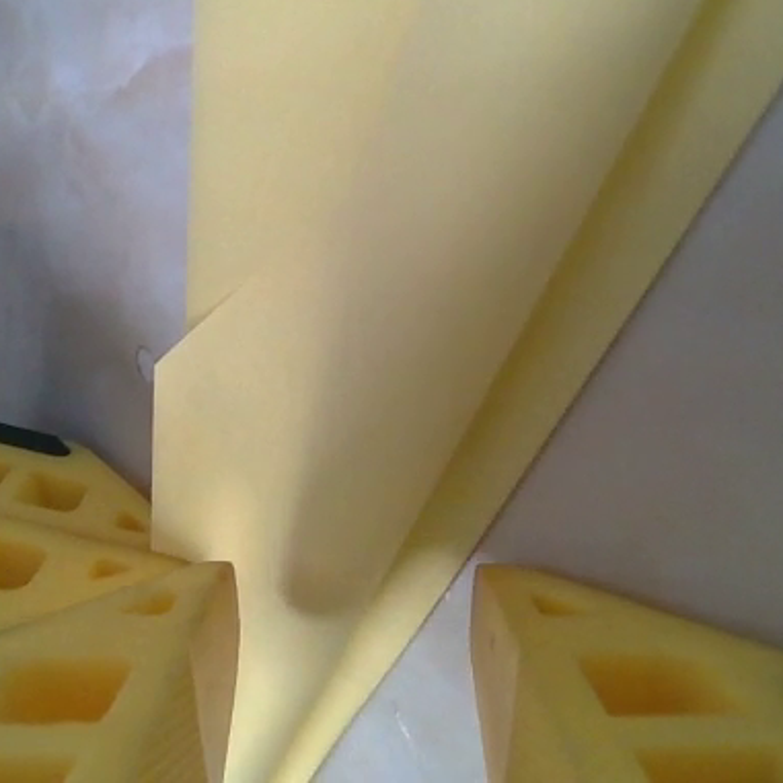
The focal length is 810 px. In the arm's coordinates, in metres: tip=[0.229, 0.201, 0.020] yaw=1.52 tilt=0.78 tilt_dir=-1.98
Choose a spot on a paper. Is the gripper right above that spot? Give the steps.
Paper: pixel (516, 208)
Where the gripper would land: (413, 568)
Error right in the picture: about 0.015 m
Error up in the picture: about 0.046 m
Picture right, in the arm's axes = (cos(yaw), sin(yaw)) = (cos(1.52), sin(1.52)) = (0.051, 0.999)
Picture up, in the arm's axes = (-sin(yaw), cos(yaw)) = (-0.999, 0.051)
Move = error right * picture right + error up * picture up = 0.015 * (0.051, 0.999) + 0.046 * (-0.999, 0.051) = (-0.045, 0.017) m
Target = tip + move = (0.229, 0.201) + (-0.045, 0.017) = (0.184, 0.218) m
Distance to move = sqrt((-0.045)^2 + 0.017^2) = 0.048 m
Lined up (within 0.02 m)? 0.048 >= 0.02, so no
